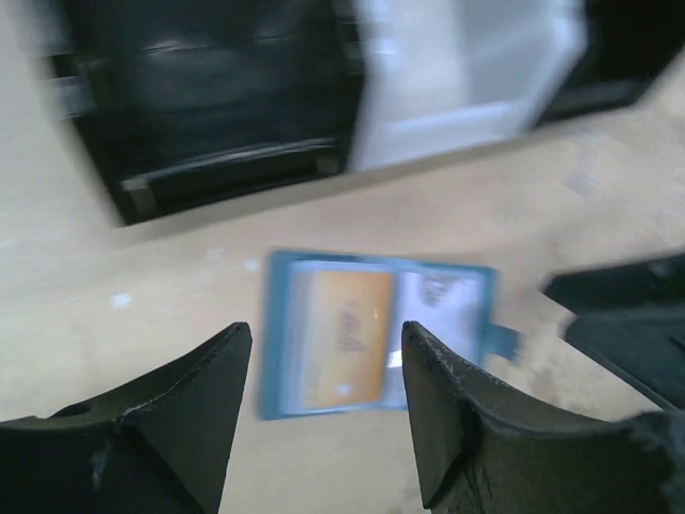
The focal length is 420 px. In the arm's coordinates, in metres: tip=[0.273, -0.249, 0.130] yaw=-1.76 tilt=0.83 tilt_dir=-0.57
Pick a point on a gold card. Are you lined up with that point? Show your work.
Gold card: at (350, 302)
Where the gripper would land, going straight down: (261, 289)
Error right in the image ~ 0.057 m
Error up in the image ~ -0.011 m
Image right, in the arm's axes = (cos(yaw), sin(yaw)) = (cos(-1.76), sin(-1.76)) = (-0.188, -0.982)
Image up, in the arm's axes = (-sin(yaw), cos(yaw)) = (0.982, -0.188)
Move = error right * image right + error up * image up = 0.057 * (-0.188, -0.982) + (-0.011) * (0.982, -0.188) = (-0.022, -0.054) m
New position = tip + move = (0.273, -0.249) + (-0.022, -0.054) = (0.251, -0.303) m
Length of the move = sqrt((-0.022)**2 + (-0.054)**2) = 0.058 m
Lined up (within 0.02 m)? 0.058 >= 0.02, so no
